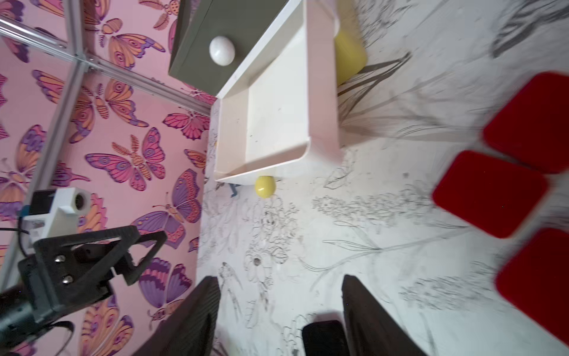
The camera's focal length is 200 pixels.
- Is my end effector aligned on the yellow knob at [265, 186] inside 2cm?
A) Yes B) No
- B) No
- Looking down the gripper's axis, how far ahead of the tips is the yellow knob at [265, 186]?
A) 16cm B) 28cm C) 50cm
- A) 16cm
